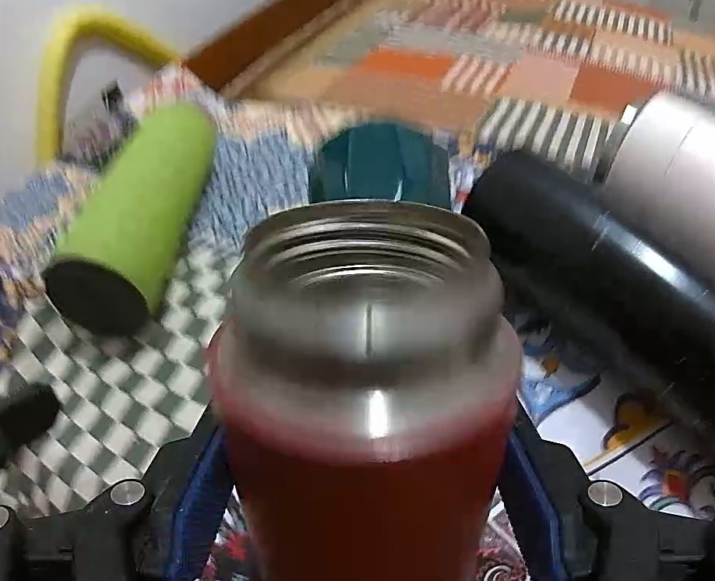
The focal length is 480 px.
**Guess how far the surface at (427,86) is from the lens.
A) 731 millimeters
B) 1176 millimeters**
A) 731 millimeters

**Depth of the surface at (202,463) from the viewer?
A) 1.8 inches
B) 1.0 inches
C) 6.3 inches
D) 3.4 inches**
D) 3.4 inches

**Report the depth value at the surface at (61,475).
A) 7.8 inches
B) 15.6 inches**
A) 7.8 inches

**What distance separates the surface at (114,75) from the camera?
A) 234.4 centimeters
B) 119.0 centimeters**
B) 119.0 centimeters

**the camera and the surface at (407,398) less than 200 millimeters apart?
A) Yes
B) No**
A) Yes

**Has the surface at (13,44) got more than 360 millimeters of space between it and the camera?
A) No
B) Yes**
B) Yes

